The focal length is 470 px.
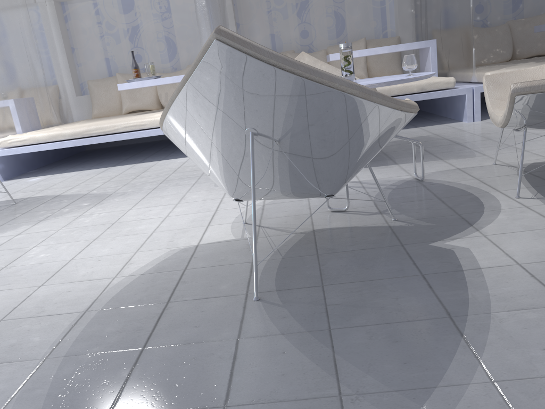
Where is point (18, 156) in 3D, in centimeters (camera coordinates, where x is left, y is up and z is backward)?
(257, 48, -478)

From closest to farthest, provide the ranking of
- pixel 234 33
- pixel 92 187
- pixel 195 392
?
pixel 195 392
pixel 234 33
pixel 92 187

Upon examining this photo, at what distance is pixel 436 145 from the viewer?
3.29 m

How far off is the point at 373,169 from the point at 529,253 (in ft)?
4.82

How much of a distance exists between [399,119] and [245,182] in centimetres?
53

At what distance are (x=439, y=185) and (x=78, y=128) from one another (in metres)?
3.32

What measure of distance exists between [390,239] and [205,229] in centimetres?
84

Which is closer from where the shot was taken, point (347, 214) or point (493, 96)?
point (347, 214)

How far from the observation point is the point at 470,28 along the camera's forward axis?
3.94 metres

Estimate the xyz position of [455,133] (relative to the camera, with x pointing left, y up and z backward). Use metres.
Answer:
(-1.42, 0.54, -3.65)

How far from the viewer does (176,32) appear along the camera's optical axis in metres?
6.11

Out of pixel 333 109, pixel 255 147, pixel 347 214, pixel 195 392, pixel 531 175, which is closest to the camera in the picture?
pixel 195 392

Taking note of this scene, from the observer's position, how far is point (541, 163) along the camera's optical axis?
2.44m

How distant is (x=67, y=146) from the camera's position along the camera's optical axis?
429 cm

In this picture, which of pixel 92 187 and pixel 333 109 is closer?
pixel 333 109

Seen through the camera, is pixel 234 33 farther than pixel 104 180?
No

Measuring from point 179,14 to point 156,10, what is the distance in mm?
303

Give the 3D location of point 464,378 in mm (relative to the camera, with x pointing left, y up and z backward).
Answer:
(-377, -340, -925)

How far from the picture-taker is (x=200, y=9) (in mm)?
4028

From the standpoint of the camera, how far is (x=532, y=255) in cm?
141

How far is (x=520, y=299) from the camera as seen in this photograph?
1181 millimetres

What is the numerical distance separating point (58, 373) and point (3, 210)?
2.41 metres

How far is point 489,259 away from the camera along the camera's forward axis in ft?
4.67
